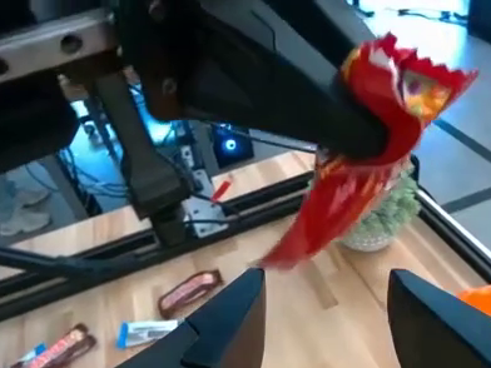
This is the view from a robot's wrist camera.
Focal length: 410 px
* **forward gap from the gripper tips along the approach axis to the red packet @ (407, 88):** 1.1 cm
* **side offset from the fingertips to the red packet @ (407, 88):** 1.7 cm right
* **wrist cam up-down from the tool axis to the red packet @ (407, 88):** 5.1 cm up
